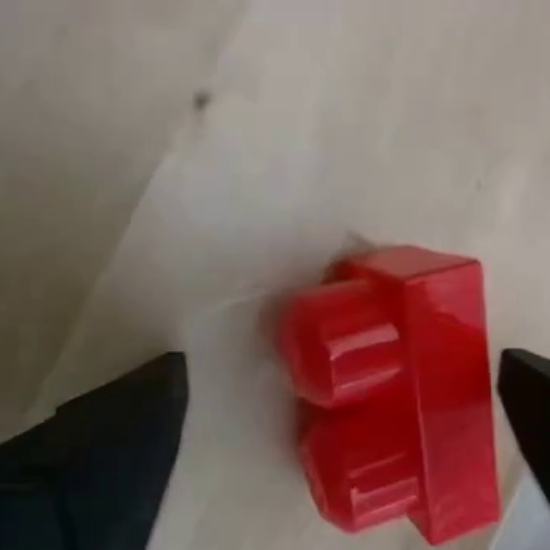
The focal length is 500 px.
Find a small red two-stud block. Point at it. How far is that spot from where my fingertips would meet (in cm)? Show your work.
Where the fingertips would meet: pixel (345, 366), depth ≈ 10.9 cm
Small red two-stud block: pixel (393, 395), depth ≈ 10.8 cm
Forward = object depth - fingertip depth = 10.8 - 10.9 = -0.1 cm
Right of the fingertips ≈ 1.1 cm
Down from the fingertips ≈ 0.6 cm
Straight-line distance = √(forward² + right² + down²) = √((-0.1)² + 1.1² + 0.6²) = 1.3 cm
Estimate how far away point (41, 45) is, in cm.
9.0
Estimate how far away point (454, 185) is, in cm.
13.5
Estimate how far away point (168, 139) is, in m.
0.102
